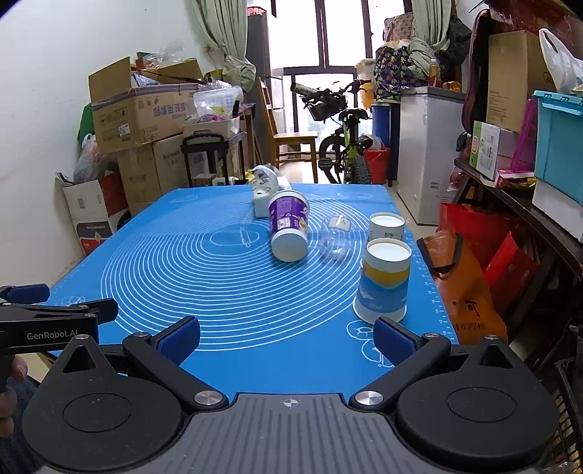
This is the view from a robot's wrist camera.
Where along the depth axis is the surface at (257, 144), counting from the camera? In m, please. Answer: roughly 1.97m
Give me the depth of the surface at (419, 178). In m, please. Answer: roughly 1.38m
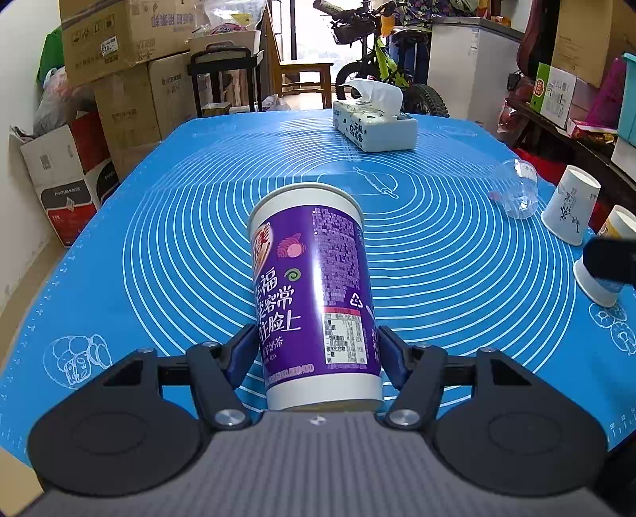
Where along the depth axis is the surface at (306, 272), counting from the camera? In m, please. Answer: roughly 0.13m
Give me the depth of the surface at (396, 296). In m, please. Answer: roughly 0.21m
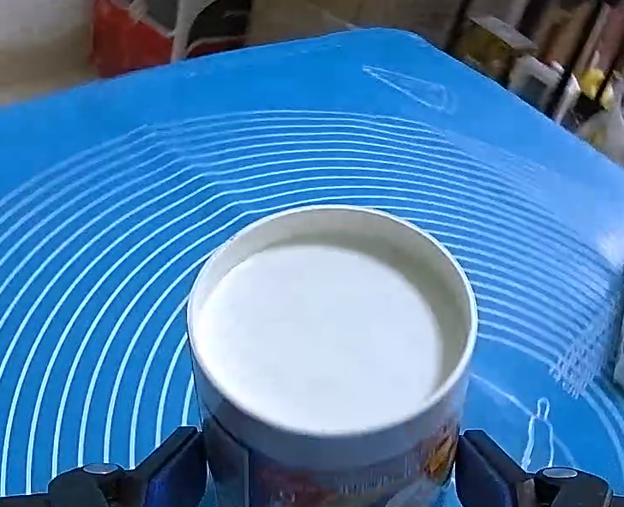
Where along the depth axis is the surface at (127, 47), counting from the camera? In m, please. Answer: roughly 1.10m
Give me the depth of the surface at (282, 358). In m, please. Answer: roughly 0.11m
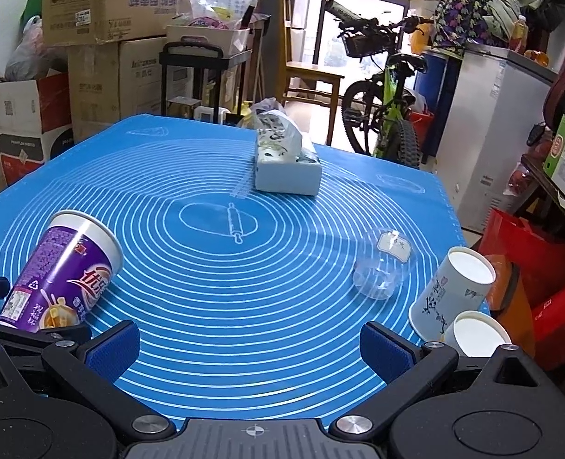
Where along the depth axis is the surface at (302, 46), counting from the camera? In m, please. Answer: roughly 2.47m
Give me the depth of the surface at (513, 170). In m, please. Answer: roughly 1.15m
